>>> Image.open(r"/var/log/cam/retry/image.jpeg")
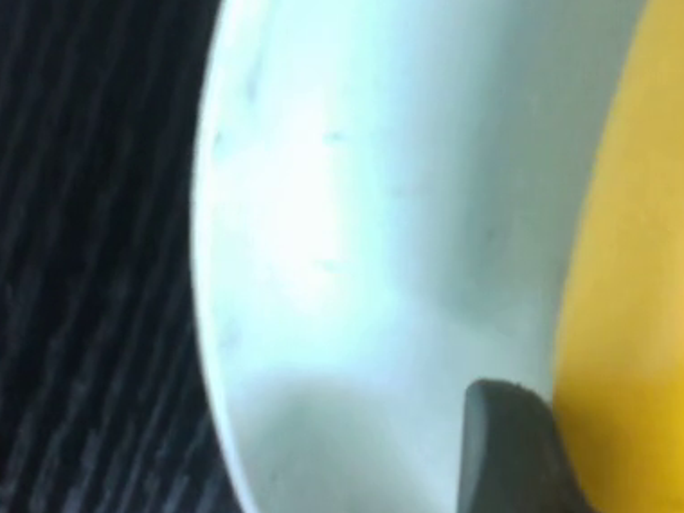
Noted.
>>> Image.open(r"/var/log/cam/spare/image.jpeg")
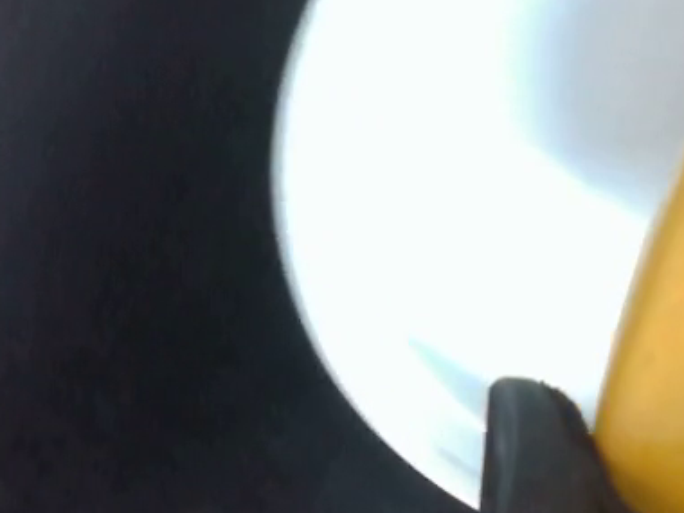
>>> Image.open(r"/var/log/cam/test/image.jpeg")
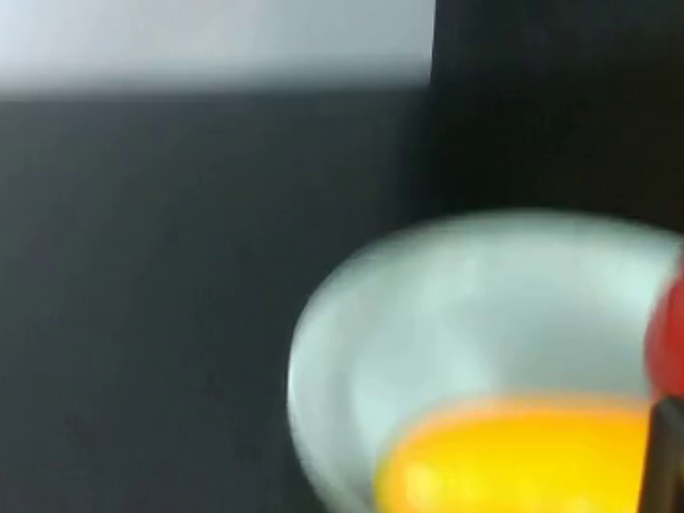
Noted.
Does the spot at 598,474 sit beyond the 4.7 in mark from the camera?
Yes.
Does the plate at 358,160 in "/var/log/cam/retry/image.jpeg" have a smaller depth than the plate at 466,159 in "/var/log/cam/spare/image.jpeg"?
Yes.
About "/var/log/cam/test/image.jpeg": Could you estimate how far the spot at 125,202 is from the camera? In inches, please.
16.4 in.
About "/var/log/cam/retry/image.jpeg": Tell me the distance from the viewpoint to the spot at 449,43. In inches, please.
4.9 in.
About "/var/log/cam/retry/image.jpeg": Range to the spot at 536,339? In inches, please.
5.5 in.
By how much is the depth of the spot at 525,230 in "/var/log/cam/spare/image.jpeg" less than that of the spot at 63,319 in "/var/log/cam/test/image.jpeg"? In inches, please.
4.0 in.
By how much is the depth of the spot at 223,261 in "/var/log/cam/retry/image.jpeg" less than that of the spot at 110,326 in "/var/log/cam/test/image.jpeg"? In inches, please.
9.3 in.
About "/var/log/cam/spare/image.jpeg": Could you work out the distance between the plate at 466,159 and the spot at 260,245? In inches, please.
2.2 in.
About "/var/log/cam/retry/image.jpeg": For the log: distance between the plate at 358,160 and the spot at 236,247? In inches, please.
0.7 in.
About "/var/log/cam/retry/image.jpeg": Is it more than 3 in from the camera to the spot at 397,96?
Yes.
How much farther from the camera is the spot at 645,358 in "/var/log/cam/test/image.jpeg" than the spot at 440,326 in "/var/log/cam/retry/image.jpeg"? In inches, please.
7.9 in.
